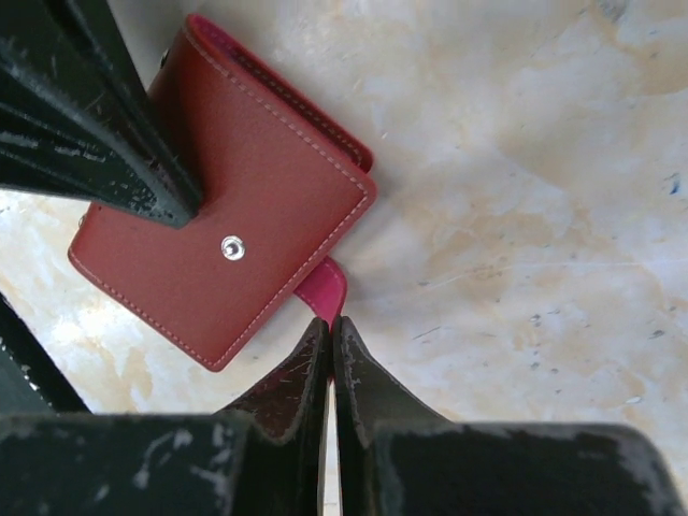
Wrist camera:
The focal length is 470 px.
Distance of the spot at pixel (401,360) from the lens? Roughly 18.8 cm.
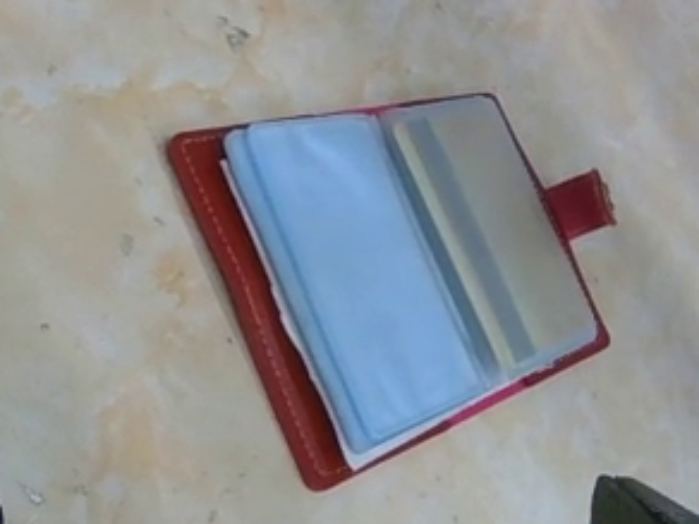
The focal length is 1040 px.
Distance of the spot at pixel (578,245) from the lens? Roughly 40.4 cm.
